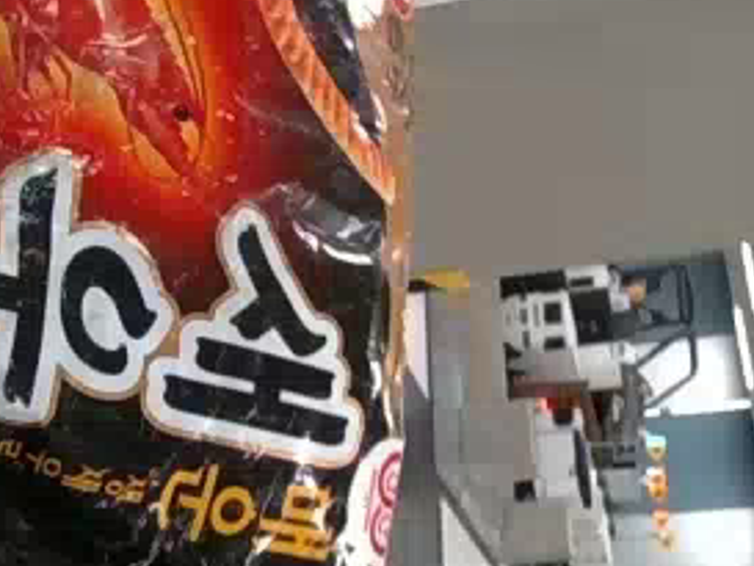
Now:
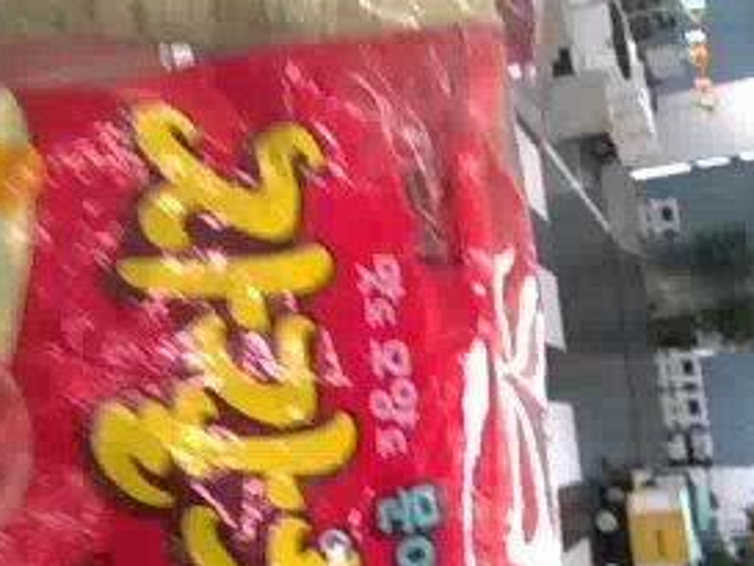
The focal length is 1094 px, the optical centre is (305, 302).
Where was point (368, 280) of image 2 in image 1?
out of view
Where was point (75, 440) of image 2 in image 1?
out of view
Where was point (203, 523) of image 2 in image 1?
out of view
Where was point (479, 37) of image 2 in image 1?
out of view
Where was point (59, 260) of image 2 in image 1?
out of view
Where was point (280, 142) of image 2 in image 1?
out of view
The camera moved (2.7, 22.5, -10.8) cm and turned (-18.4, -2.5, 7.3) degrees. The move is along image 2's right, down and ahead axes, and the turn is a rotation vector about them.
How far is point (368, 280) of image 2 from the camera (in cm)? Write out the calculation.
Match in image 1: out of view, so can't triangulate
Depth by eye ≈ 23.8 cm
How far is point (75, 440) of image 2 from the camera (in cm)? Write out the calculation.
Match in image 1: out of view, so can't triangulate
Depth by eye ≈ 22.1 cm
